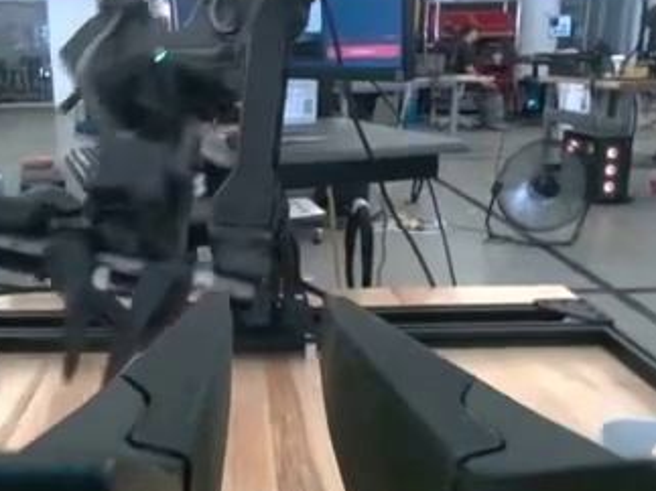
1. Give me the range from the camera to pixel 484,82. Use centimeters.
Its depth is about 555.6 cm.
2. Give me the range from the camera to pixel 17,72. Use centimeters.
Its depth is about 456.8 cm.
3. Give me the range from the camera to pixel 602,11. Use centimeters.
Its depth is about 564.7 cm.
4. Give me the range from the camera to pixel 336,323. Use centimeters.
Its depth is about 9.7 cm.
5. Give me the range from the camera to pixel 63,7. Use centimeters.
Its depth is about 453.8 cm.
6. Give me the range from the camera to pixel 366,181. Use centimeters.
Its depth is about 122.1 cm.
